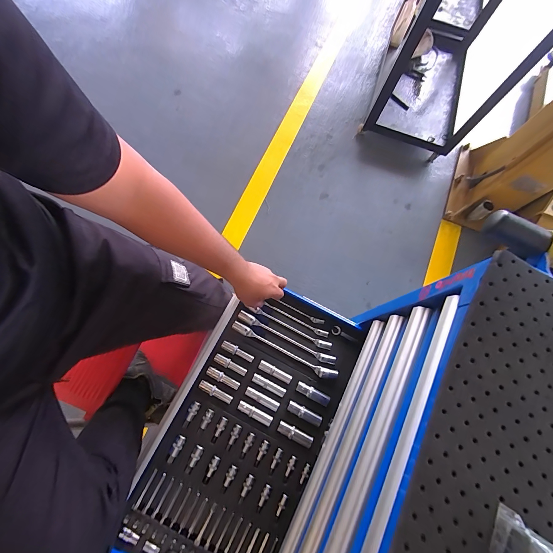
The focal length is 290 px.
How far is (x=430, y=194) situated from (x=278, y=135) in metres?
0.87

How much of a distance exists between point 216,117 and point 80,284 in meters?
1.45

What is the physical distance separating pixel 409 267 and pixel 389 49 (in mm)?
1402

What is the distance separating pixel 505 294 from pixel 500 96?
132.5 cm

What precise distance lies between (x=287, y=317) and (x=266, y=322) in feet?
0.17

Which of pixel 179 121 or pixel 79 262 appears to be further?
pixel 179 121

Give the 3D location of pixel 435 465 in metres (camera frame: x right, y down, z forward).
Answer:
(0.140, 0.167, 0.256)

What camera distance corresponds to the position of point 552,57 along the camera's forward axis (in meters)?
1.82

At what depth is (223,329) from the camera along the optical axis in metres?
0.66

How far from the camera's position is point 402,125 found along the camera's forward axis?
4.983 ft

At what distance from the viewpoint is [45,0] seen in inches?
53.97

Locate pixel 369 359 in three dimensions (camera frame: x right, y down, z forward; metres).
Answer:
(0.193, 0.173, 0.604)

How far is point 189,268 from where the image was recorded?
62.4 centimetres

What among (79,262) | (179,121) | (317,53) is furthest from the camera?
(317,53)

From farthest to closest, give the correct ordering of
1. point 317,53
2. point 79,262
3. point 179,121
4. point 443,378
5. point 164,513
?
point 317,53, point 179,121, point 164,513, point 79,262, point 443,378

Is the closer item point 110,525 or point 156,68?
point 110,525

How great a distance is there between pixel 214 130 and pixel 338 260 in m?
0.96

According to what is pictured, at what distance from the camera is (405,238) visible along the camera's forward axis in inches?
56.20

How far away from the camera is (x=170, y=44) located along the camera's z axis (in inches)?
65.93

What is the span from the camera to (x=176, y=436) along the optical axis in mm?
593

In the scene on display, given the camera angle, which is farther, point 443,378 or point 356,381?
point 356,381

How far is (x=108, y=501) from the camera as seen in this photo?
17.18 inches

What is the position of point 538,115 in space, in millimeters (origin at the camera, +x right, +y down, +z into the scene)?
(1091, -669, 1206)
